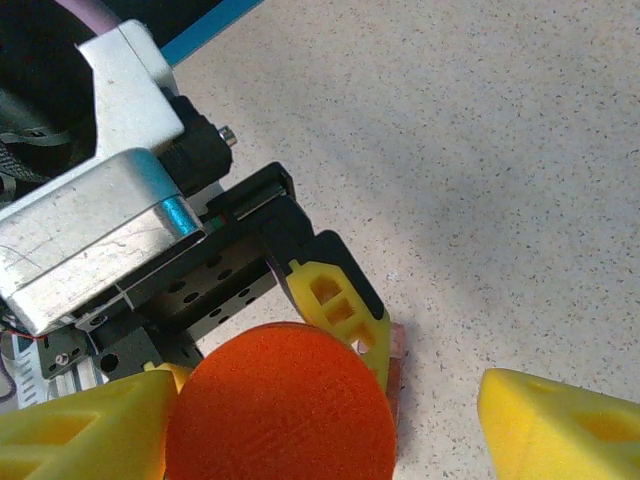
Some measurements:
What's the depth of the spot at <423, 20> in this frame? About 46.8 centimetres.
Of the spot at <544, 272> and the spot at <333, 32>, which sits deeper in the scene? The spot at <333, 32>.
In terms of distance to the camera, which is greater: the spot at <113, 237> or the spot at <143, 362>? The spot at <143, 362>.
Given 20 centimetres, is the spot at <226, 246> nearer the camera than that? True or false? True.
